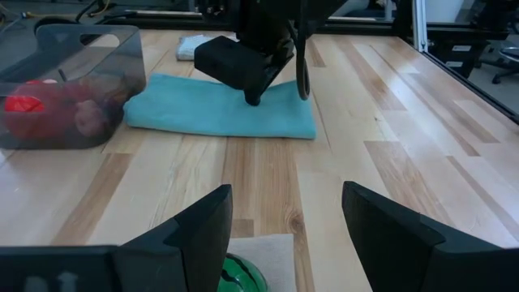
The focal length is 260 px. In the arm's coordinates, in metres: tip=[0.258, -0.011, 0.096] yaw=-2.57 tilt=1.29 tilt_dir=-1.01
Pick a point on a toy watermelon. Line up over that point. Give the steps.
Toy watermelon: pixel (242, 279)
Where the gripper would land: below the image
Gap right in the image ~ -0.018 m
Gap up in the image ~ -0.015 m (measured parallel to the ground, though from here the point appears above the landing spot)
Image right, in the arm's axes = (cos(yaw), sin(yaw)) = (cos(-2.57), sin(-2.57)) = (-0.841, -0.541)
Image up, in the arm's axes = (-sin(yaw), cos(yaw)) = (0.541, -0.841)
Move = gap right * image right + gap up * image up = -0.018 * (-0.841, -0.541) + (-0.015) * (0.541, -0.841) = (0.007, 0.022) m
Goal = tip + move = (0.258, -0.011) + (0.007, 0.022) = (0.265, 0.011) m
Distance to move = sqrt(0.007**2 + 0.022**2) = 0.023 m
Lined up before the move (within 0.02 m)? 0.023 >= 0.02, so no
